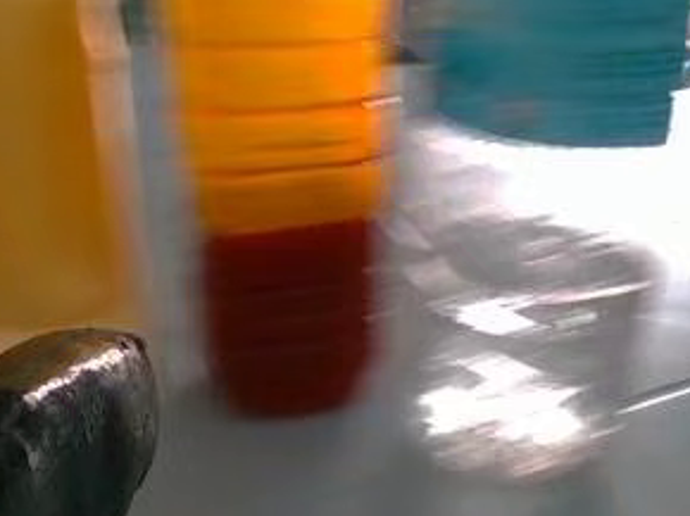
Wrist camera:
Between the blue-labelled bottle located at x=572, y=105 and the spot at x=303, y=336, the one closer to the camera is the blue-labelled bottle located at x=572, y=105.
From the lens, the juice bottle located at x=277, y=79 is about 9.2 inches away.
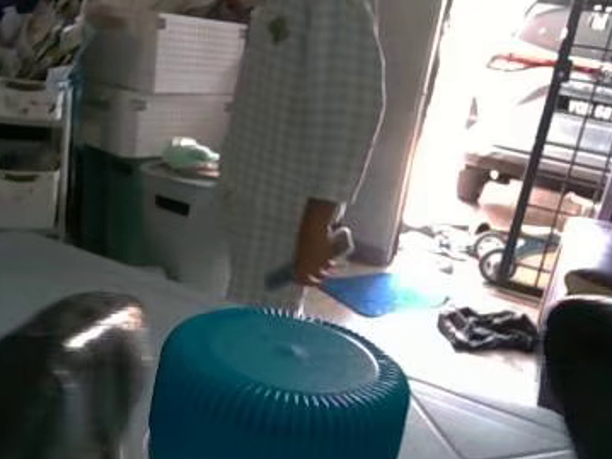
Between the person located at x=302, y=98 and the blue cap located at x=277, y=415, the one closer to the camera is the blue cap.
From the lens, the spot at x=444, y=395 is about 20.5 inches away.
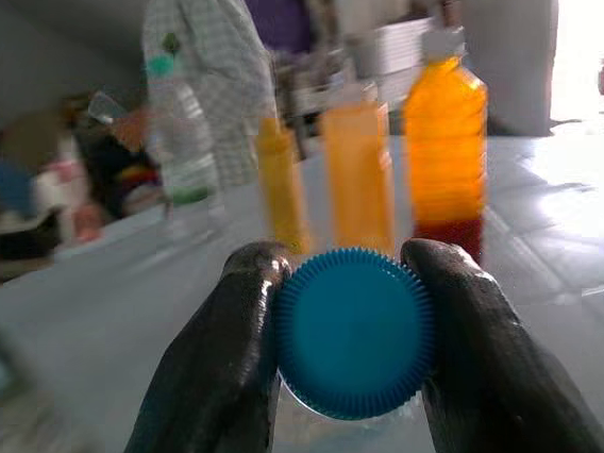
Between the blue cap located at x=355, y=333 and the spot at x=434, y=169, the one closer to the camera is the blue cap located at x=355, y=333.
From the lens, the spot at x=445, y=318 is about 2.8 inches away.
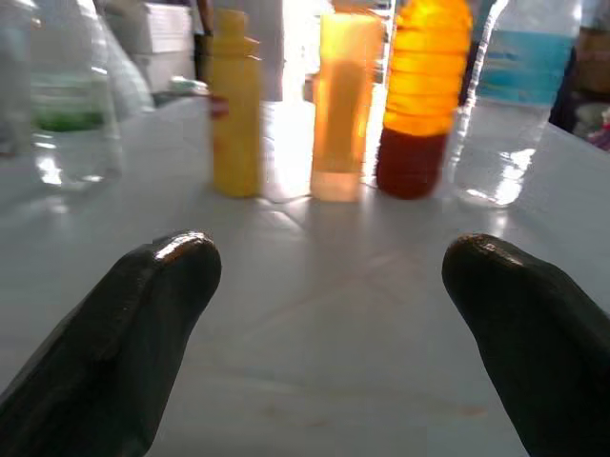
Between the spot at x=368, y=262 and the yellow bottle located at x=234, y=106, the one closer to the camera is the spot at x=368, y=262.
From the lens, the spot at x=359, y=80 is about 12.0 inches away.
